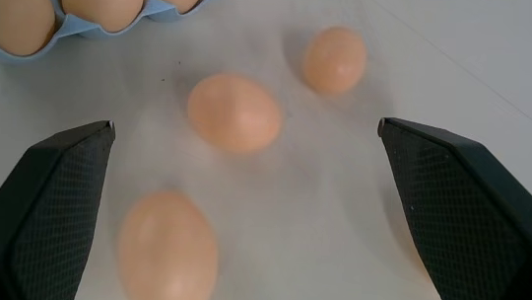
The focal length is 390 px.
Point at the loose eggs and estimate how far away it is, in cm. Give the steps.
Location: (233, 112)
Edges: (196, 83), (270, 143)
Span in the image = sqrt((270 - 196)^2 + (143 - 83)^2) = 95 px
True span: about 4.5 cm
Depth = focal length * true span / span in the image = 390 * 4.5 / 95 = 18.5 cm
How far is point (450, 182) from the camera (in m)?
0.071
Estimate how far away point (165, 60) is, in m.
0.227
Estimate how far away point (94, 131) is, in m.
0.092
